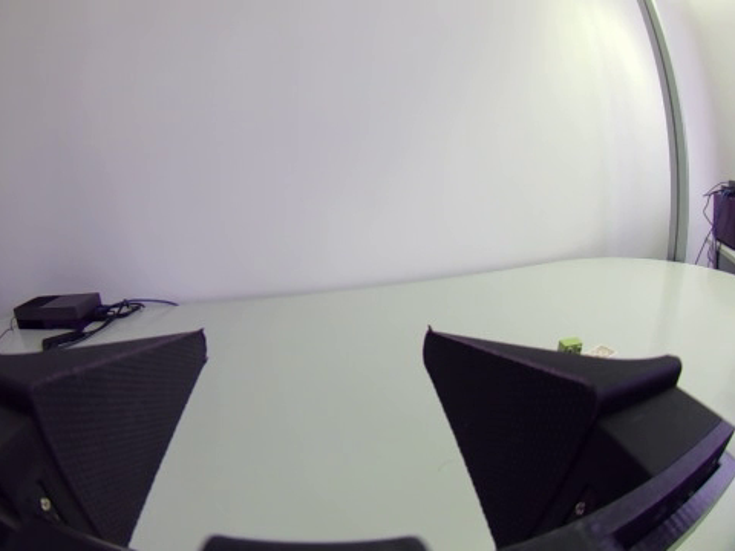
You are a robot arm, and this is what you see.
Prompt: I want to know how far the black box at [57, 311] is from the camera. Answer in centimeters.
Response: 55.2cm.

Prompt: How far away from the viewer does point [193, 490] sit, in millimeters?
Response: 243mm.

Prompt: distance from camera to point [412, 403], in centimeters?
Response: 38.4cm.

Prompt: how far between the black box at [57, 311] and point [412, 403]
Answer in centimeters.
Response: 76.5cm.

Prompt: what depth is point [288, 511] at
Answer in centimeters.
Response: 23.5cm.

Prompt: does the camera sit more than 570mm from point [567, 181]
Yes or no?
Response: Yes.

